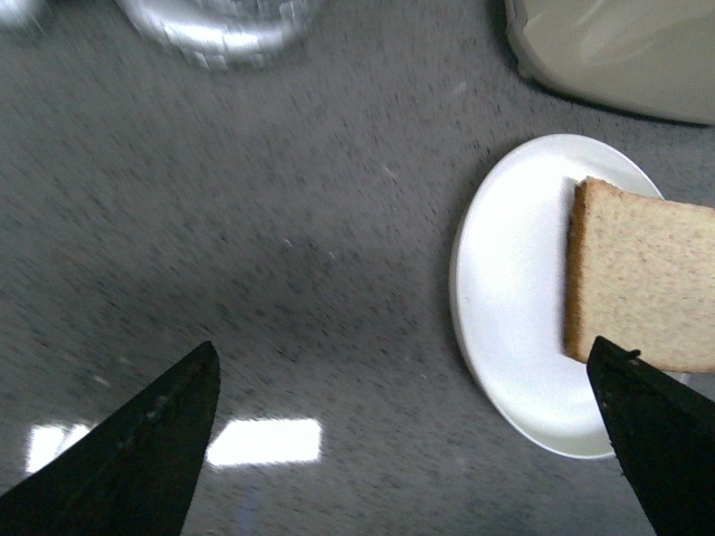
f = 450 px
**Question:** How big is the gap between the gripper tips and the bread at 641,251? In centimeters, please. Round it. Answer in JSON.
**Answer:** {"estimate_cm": 23}

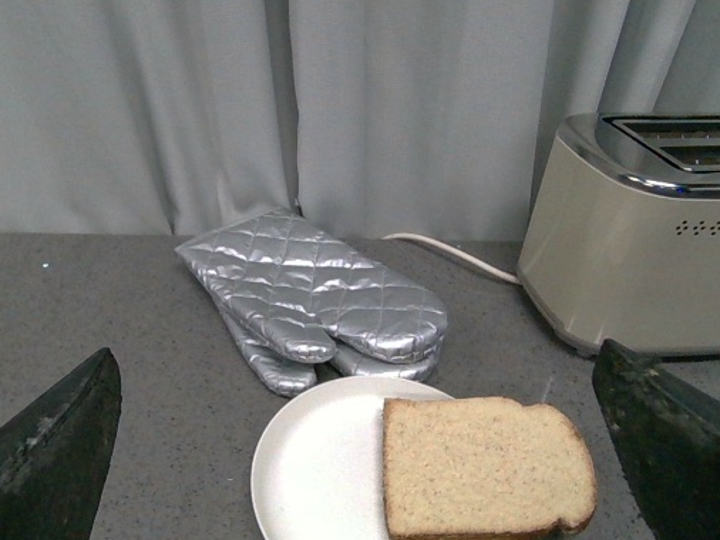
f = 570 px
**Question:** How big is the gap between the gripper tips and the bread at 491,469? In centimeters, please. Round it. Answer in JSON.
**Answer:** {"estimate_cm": 34}

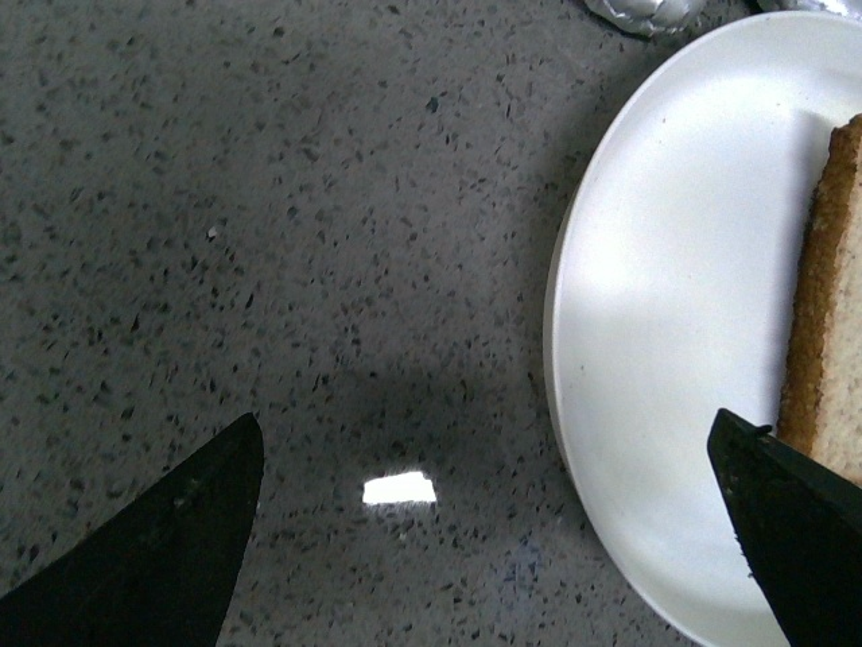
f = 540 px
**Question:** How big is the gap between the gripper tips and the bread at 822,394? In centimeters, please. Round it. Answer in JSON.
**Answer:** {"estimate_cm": 12}

